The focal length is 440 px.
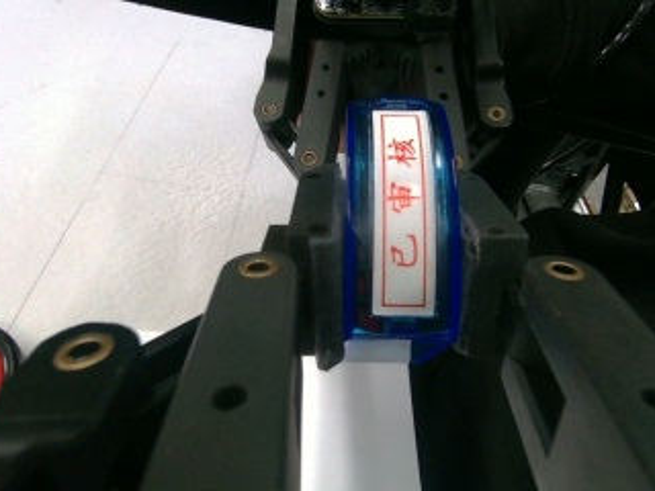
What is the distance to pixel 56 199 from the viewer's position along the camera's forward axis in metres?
0.281

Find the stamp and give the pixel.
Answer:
(402, 226)

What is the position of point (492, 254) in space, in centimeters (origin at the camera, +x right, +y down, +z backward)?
(3.2, 0.2, -8.3)

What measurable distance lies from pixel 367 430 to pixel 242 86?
12.01 inches

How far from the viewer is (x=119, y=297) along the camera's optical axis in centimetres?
24.3

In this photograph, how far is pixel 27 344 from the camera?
219mm

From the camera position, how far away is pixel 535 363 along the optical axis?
0.076 meters

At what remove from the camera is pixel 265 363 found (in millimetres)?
59

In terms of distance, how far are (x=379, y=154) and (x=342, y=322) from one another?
0.039 m

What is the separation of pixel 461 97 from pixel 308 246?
9.8 centimetres

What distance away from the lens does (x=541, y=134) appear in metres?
0.374

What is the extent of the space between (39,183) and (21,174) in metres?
0.014

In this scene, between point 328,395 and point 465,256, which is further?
point 328,395

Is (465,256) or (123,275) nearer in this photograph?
(465,256)

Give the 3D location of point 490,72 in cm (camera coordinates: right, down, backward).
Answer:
(5.4, -5.7, -14.3)

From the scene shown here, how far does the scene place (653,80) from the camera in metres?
0.311

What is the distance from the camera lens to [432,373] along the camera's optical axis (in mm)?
243

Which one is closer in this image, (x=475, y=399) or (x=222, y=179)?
(x=475, y=399)
